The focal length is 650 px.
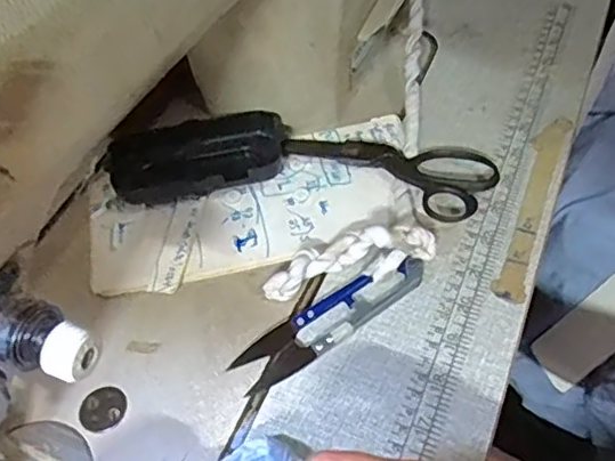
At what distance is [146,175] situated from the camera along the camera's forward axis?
17.02 inches

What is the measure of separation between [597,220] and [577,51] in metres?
0.134

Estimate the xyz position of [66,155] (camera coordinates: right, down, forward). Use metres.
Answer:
(-0.083, -0.026, 0.225)

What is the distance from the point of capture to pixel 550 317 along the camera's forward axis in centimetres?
56.8

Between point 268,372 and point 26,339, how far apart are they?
0.488 ft

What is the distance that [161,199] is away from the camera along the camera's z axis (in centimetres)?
42.5

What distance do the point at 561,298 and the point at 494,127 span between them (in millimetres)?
192

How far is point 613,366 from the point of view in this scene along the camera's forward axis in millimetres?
510

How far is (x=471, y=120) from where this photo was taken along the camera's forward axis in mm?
457

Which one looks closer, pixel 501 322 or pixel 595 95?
pixel 501 322

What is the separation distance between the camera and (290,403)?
0.337 metres

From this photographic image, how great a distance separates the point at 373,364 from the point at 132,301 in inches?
5.62

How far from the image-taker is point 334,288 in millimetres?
377

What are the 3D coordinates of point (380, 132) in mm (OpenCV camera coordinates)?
(50, -67, 452)

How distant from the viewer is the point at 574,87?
471mm

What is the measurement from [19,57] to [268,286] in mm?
203

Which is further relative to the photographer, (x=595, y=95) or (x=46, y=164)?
(x=595, y=95)

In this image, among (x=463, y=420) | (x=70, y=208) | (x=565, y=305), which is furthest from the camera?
(x=565, y=305)

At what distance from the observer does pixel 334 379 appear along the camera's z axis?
13.47 inches

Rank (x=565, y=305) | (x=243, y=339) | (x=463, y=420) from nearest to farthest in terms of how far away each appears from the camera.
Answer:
(x=463, y=420) < (x=243, y=339) < (x=565, y=305)

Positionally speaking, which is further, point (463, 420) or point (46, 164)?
point (463, 420)

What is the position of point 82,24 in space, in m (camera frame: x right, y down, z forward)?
(-0.075, -0.068, 0.218)

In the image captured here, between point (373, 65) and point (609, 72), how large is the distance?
22.3 cm
